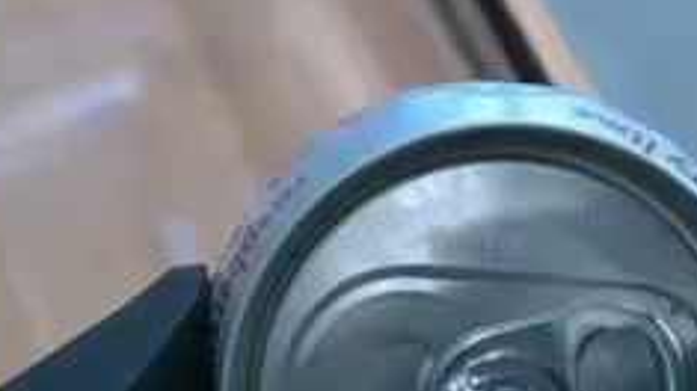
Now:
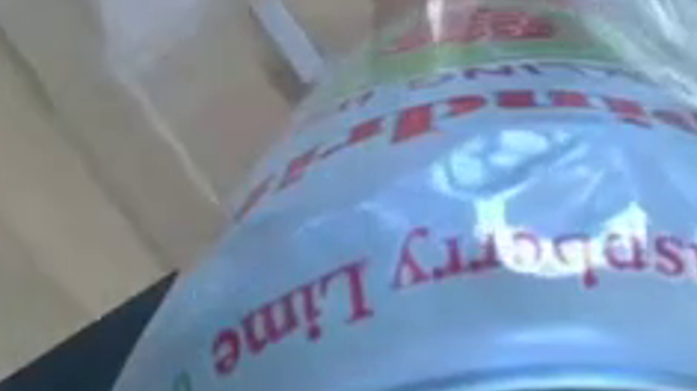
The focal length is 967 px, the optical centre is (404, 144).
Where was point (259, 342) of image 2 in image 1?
moved
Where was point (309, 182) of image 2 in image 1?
moved
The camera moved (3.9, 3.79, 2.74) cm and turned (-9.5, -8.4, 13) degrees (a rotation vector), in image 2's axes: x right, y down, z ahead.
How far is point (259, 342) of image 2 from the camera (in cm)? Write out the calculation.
In image 1: it moved, so can't triangulate
Estimated depth ≈ 6.2 cm
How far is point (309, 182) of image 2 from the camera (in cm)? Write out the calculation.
In image 1: it moved, so can't triangulate
Estimated depth ≈ 7.8 cm
